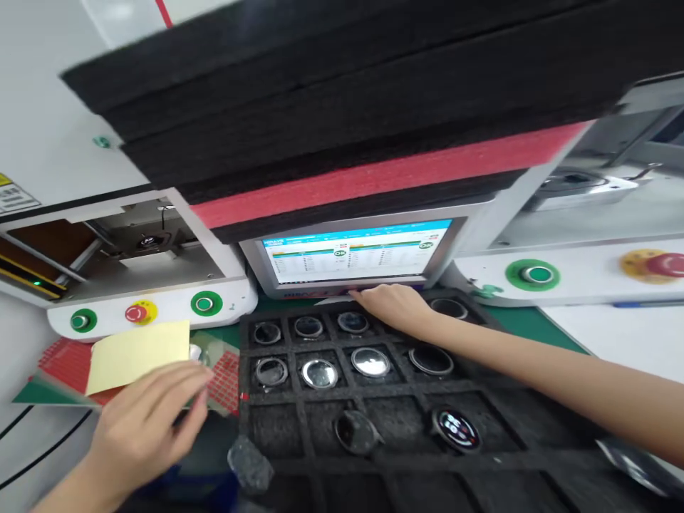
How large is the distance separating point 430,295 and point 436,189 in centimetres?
24.2

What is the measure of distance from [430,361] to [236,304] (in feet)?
0.932

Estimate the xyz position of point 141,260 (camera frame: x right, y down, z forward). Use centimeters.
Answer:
(-40.3, 1.2, 36.7)

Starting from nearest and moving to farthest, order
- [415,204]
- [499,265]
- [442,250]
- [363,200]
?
[363,200] < [415,204] < [442,250] < [499,265]

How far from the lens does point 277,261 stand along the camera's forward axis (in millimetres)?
326

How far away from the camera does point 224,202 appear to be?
18.8 cm

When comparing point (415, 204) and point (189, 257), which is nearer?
point (415, 204)

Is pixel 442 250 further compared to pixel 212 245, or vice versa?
pixel 442 250

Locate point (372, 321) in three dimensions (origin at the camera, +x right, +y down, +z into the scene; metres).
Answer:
(0.041, 0.131, 0.384)

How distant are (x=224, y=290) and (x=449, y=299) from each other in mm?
362

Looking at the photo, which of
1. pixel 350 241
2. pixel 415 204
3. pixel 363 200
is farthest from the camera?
pixel 350 241

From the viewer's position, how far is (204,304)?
33.4 cm

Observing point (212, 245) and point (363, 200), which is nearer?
point (363, 200)

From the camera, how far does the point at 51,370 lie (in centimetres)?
26.1

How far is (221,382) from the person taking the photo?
30.2cm

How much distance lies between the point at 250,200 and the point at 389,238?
191mm

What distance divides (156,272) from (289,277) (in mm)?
280

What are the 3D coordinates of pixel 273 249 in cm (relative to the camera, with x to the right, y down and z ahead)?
(-9.0, -1.3, 30.1)

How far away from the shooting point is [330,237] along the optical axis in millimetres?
303

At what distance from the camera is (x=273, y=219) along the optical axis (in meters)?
0.234

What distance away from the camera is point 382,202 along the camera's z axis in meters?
0.264

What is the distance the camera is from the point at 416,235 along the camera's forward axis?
0.332 m

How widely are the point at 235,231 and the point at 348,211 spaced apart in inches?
4.91
